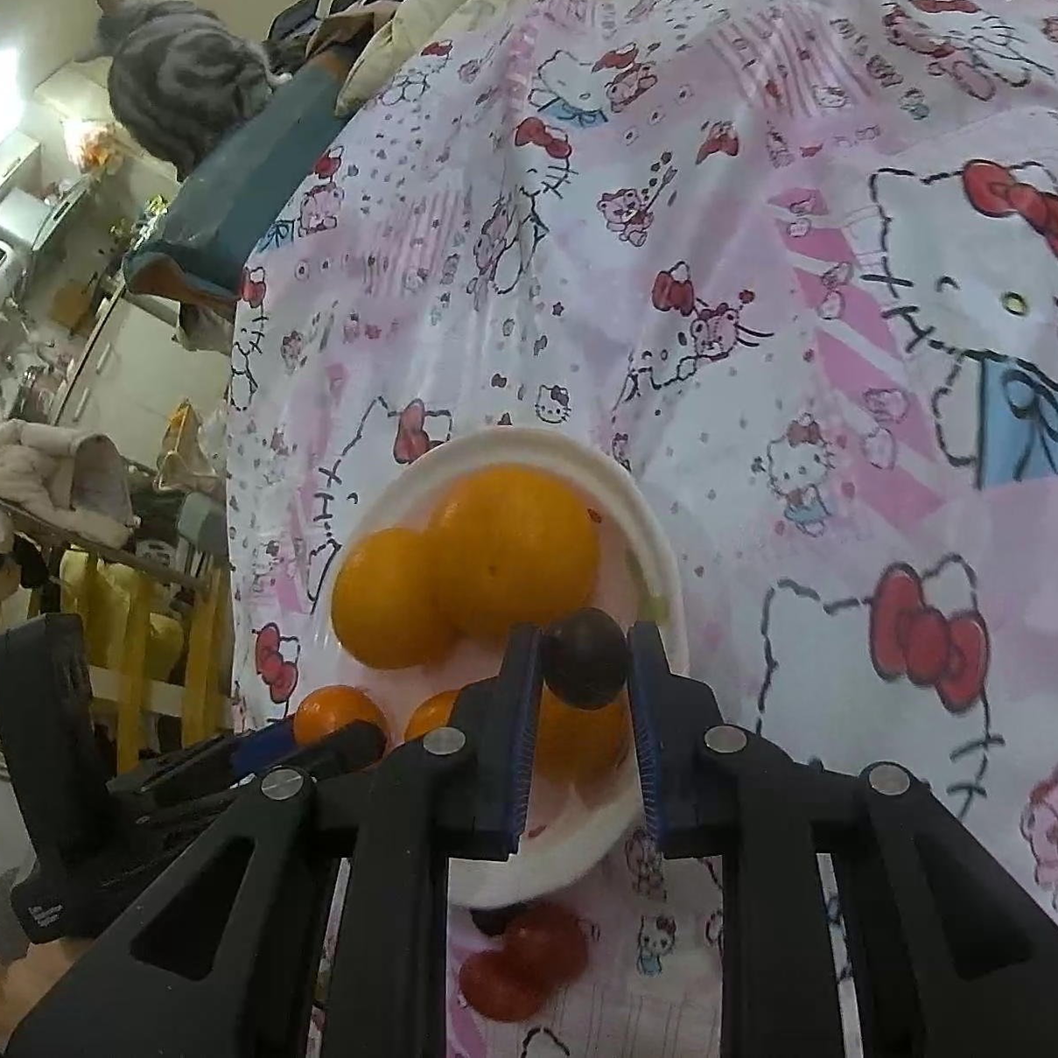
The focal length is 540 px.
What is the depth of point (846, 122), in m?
0.19
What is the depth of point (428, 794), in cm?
6.7
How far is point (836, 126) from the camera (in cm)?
19.5
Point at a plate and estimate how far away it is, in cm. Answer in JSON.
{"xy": [573, 830], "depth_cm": 15.8}
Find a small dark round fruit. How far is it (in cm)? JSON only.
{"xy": [584, 656], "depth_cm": 11.7}
